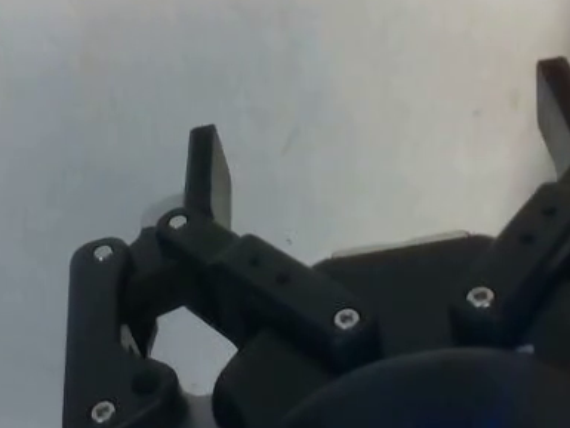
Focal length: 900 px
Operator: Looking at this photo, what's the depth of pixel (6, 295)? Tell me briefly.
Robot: 0.458 m from the camera.
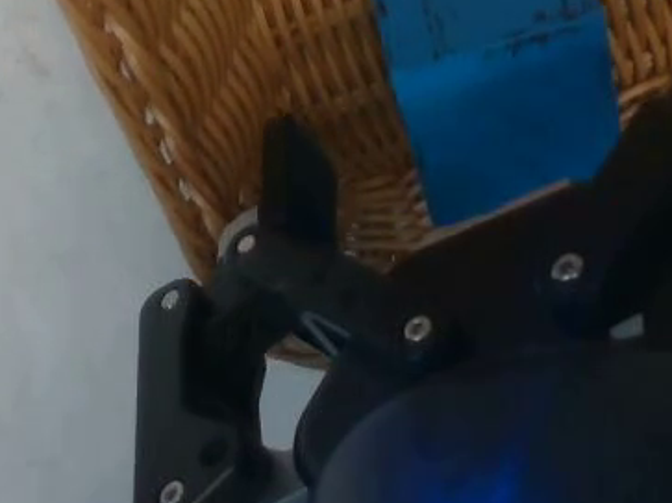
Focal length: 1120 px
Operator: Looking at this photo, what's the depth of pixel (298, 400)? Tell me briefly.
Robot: 0.412 m from the camera.
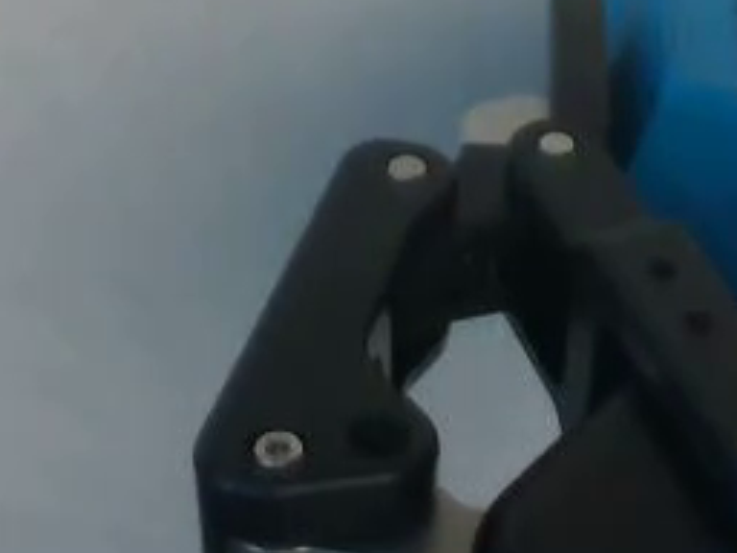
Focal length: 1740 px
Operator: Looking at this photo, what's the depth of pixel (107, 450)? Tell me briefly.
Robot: 0.386 m from the camera.
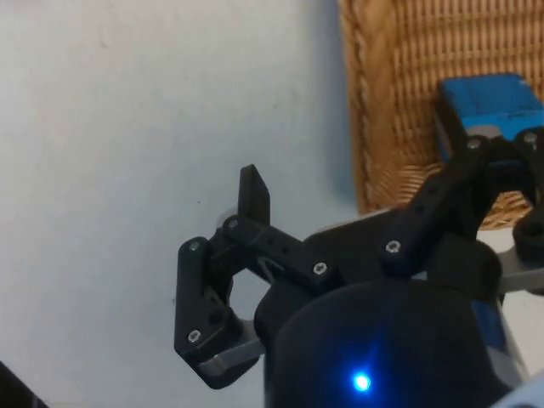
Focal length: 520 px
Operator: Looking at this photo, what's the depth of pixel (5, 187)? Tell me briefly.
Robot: 0.424 m from the camera.
